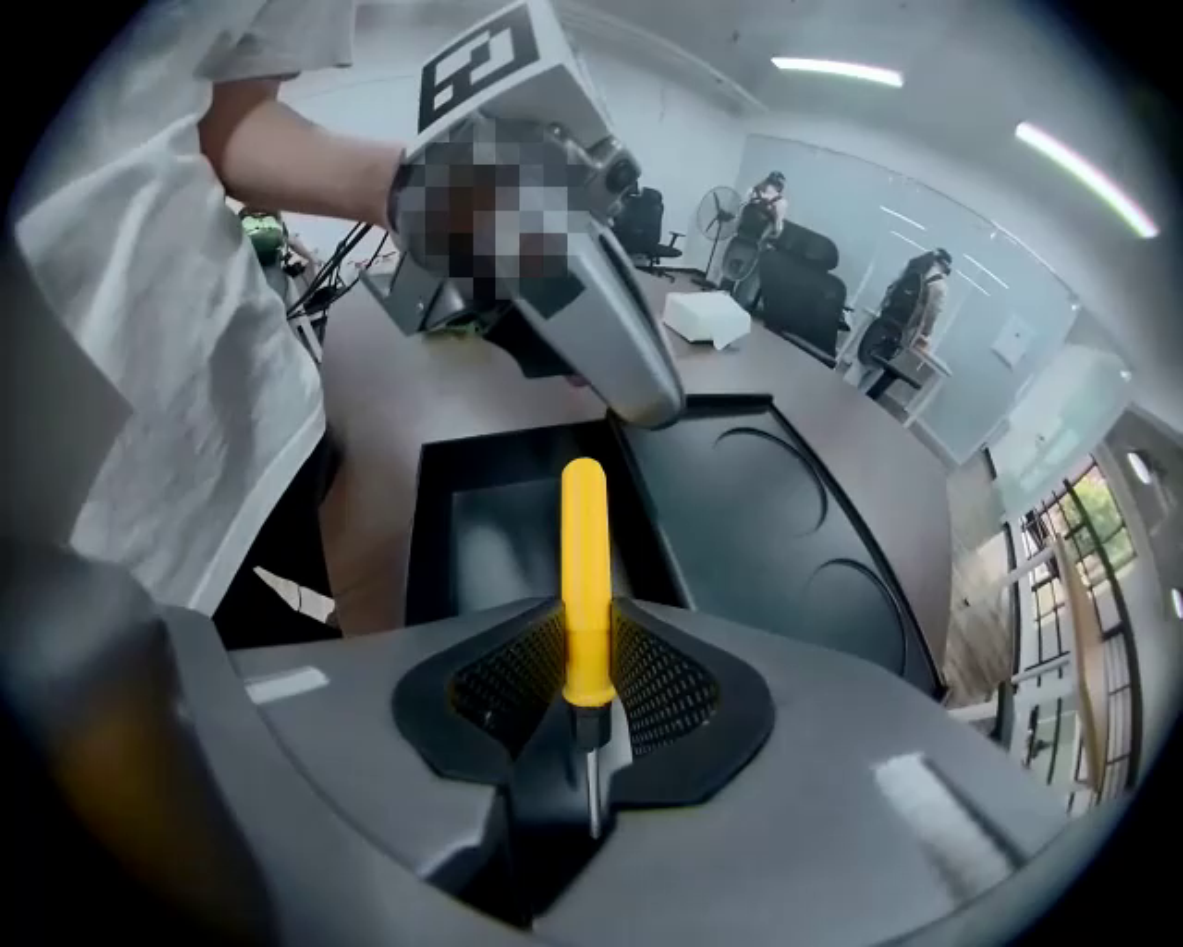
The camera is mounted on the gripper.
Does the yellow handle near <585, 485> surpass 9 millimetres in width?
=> Yes.
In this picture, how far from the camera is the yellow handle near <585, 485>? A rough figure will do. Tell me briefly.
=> The yellow handle near <585, 485> sits 127 millimetres from the camera.
